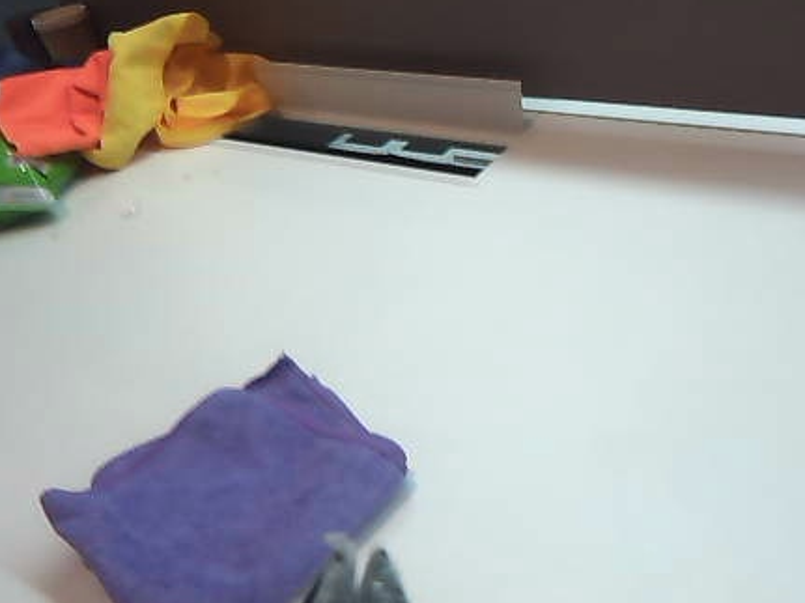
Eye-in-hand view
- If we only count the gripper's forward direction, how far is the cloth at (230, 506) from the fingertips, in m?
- approximately 0.258 m
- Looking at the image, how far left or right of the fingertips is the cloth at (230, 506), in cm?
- left: 11.5 cm
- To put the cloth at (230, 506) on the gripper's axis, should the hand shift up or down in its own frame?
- down
